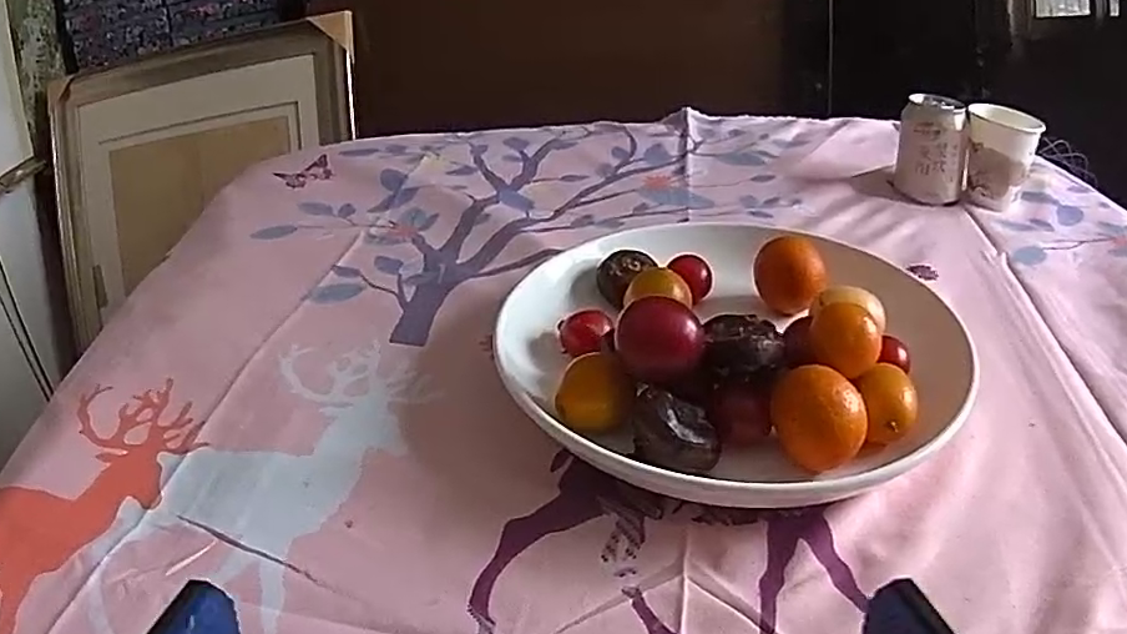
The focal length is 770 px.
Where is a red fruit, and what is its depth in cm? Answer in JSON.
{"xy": [660, 340], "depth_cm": 33.9}
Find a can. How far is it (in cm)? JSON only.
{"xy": [930, 126], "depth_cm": 58.3}
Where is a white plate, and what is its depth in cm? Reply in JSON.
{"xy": [570, 267], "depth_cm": 47.0}
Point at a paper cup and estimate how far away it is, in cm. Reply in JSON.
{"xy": [999, 131], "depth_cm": 56.3}
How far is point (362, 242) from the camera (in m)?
0.591
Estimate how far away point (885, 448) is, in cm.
33.7
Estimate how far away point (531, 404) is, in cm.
34.4
